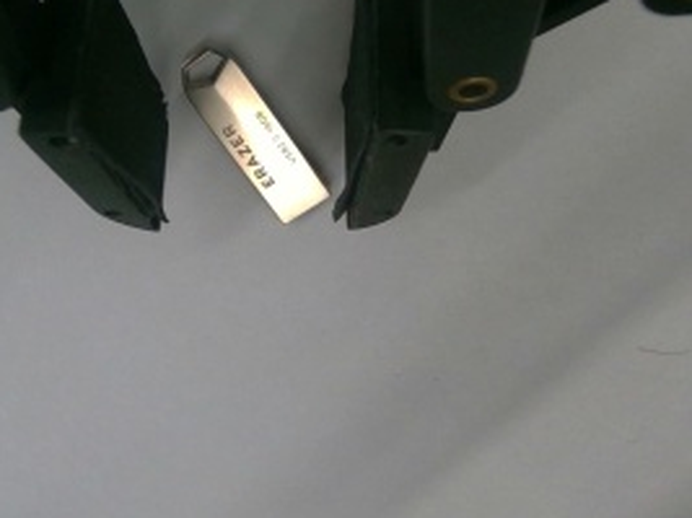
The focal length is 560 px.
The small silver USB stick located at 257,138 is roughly 11 mm across.
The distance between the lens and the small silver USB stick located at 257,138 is 111 mm.
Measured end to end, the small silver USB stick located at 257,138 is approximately 37 mm.
